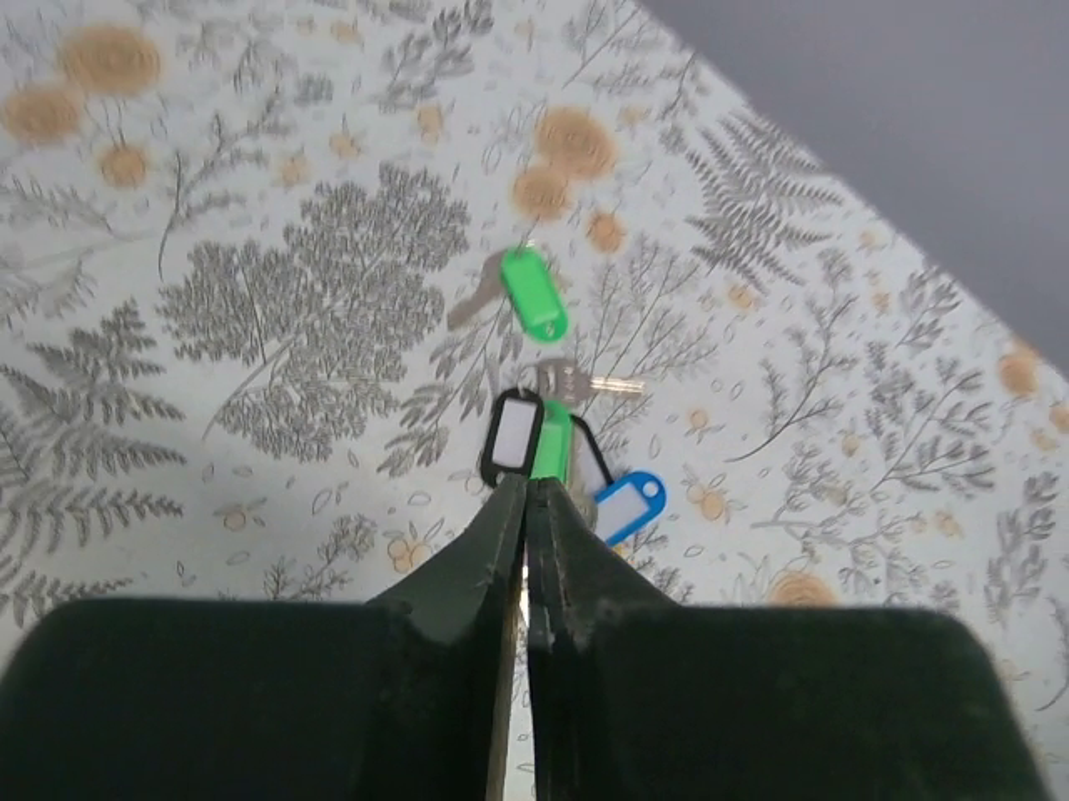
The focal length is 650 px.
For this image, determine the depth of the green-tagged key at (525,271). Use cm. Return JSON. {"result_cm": 31.0}
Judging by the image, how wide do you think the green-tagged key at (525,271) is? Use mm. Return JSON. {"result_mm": 21}
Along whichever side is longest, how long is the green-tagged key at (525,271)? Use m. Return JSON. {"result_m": 0.048}
